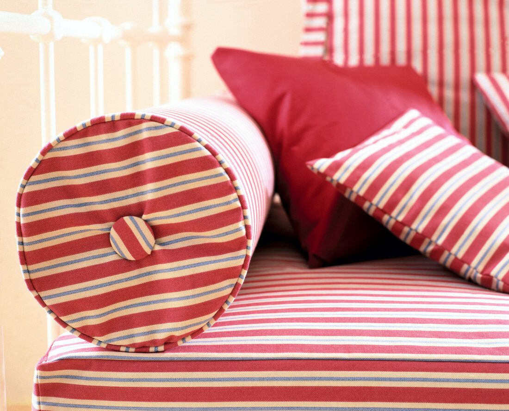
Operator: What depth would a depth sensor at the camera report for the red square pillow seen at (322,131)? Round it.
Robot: About 37 inches
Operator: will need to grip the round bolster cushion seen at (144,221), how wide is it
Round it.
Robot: About 8 inches
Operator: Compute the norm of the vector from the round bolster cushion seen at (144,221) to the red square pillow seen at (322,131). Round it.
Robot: About 15 inches
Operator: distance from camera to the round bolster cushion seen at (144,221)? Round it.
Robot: About 24 inches
